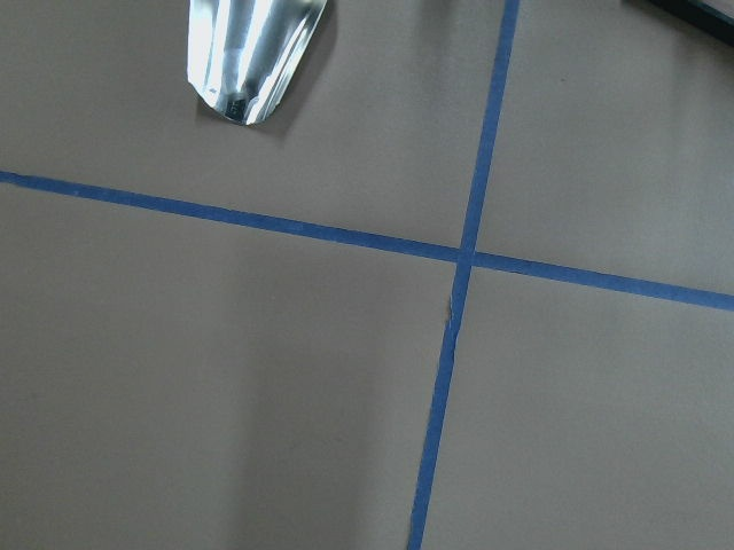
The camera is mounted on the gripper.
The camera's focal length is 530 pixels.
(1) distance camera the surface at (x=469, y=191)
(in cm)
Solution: 36.3 cm
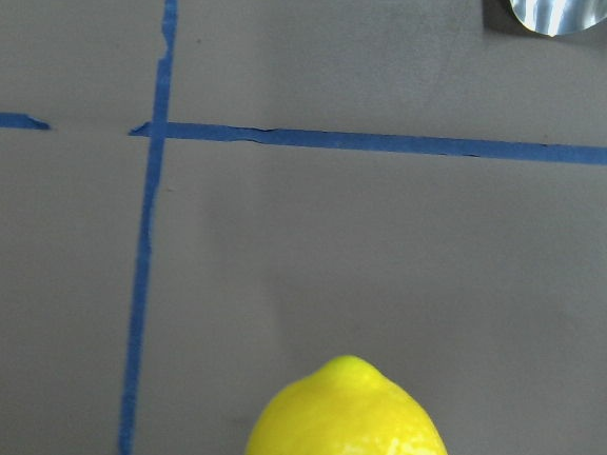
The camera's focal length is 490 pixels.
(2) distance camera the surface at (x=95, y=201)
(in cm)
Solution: 31.0 cm
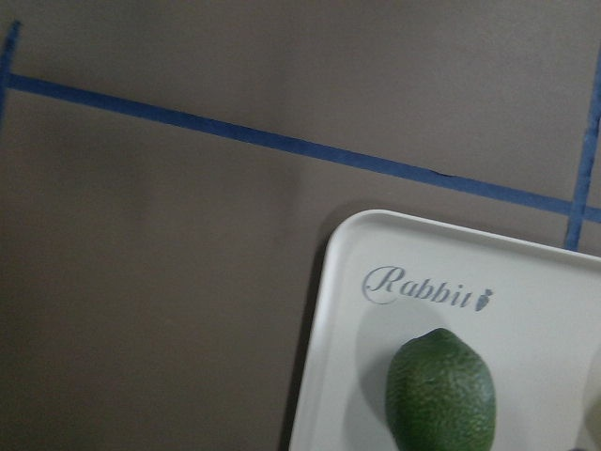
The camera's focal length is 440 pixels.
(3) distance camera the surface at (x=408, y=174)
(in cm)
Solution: 27.9 cm
